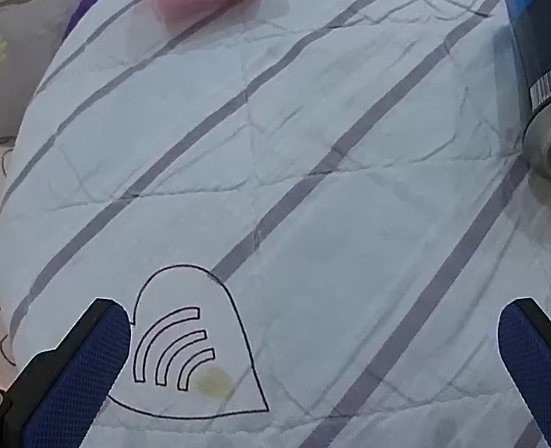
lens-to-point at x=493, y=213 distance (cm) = 16.8
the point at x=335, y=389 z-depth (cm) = 14.7
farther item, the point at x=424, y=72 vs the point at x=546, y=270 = point at x=424, y=72
